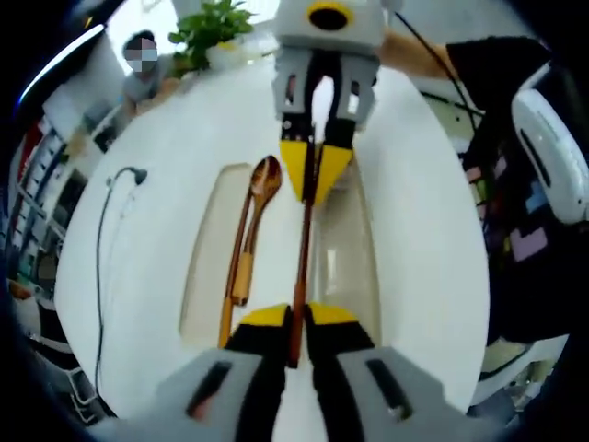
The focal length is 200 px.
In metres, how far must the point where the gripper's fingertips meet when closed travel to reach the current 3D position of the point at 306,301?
0.055

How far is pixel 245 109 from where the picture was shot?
0.355m

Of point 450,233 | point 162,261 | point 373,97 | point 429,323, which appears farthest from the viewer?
point 162,261

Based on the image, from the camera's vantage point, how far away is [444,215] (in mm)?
191

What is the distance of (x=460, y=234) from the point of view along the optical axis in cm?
17.7

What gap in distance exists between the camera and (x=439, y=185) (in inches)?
8.34

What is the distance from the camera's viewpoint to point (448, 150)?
9.49 inches

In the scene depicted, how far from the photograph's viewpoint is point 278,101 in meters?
0.126

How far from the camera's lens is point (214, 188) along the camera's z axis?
253 mm

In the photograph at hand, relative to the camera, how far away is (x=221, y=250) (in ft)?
0.678

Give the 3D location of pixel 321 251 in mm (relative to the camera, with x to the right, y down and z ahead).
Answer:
(21, 33, 192)

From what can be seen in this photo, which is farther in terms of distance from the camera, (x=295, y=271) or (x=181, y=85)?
(x=181, y=85)

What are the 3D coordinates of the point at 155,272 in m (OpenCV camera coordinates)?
(-0.200, 0.073, 0.203)

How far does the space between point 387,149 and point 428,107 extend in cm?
22.5

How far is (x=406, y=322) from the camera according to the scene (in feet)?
0.481

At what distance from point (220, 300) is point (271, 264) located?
0.227 feet

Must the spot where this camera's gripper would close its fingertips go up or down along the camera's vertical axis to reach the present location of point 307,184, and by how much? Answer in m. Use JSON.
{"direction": "up", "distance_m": 0.078}

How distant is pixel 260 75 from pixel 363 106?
51.8cm

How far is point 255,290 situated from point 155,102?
1.018 metres

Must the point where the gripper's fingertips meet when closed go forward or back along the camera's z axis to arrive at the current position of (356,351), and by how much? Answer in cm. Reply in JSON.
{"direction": "back", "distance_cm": 6.8}

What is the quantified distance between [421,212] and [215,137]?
35.8 cm

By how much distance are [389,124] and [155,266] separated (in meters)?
0.430

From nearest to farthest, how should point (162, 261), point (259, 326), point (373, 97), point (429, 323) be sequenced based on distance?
point (259, 326) < point (373, 97) < point (429, 323) < point (162, 261)

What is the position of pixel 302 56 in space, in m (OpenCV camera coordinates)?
(0.001, -0.126, 0.110)

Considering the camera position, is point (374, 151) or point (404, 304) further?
point (374, 151)

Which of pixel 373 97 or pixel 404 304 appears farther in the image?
pixel 404 304

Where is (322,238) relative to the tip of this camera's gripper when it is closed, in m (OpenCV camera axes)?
(0.025, -0.031, 0.075)
